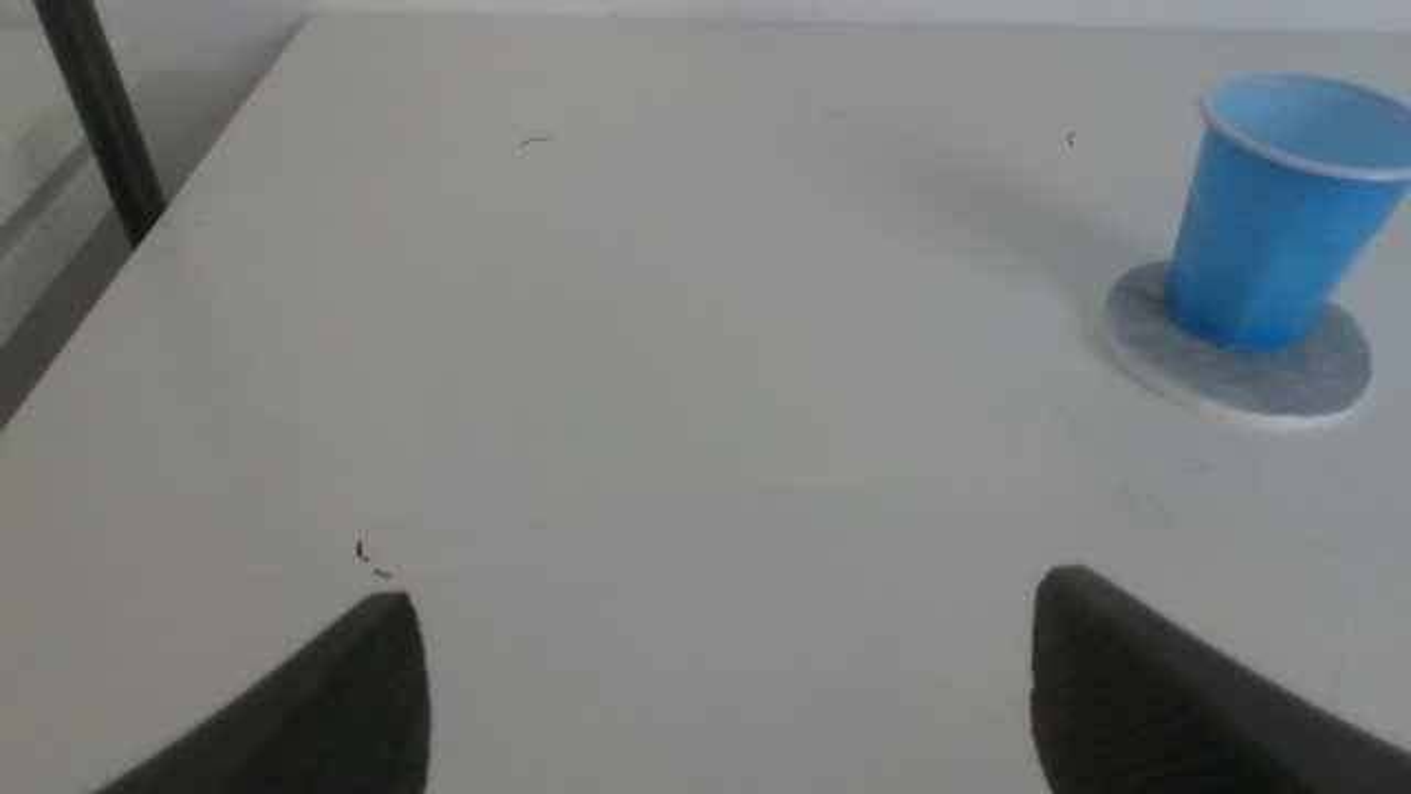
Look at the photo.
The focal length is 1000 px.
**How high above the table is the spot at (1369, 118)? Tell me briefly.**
The spot at (1369, 118) is 7.6 cm above the table.

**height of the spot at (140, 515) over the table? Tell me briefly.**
Measured up from the table, the spot at (140, 515) is at 0.0 cm.

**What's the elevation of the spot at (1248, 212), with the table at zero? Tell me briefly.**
The spot at (1248, 212) is 5.7 cm above the table.

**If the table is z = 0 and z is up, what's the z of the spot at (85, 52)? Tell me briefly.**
Relative to the table, the height of the spot at (85, 52) is 7.1 cm.

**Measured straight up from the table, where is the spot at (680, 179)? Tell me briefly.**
Relative to the table, the height of the spot at (680, 179) is 0.0 cm.

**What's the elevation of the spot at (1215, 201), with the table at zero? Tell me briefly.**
The spot at (1215, 201) is 5.5 cm above the table.

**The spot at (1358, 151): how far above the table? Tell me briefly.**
Measured up from the table, the spot at (1358, 151) is at 7.0 cm.

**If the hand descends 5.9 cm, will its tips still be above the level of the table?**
Yes

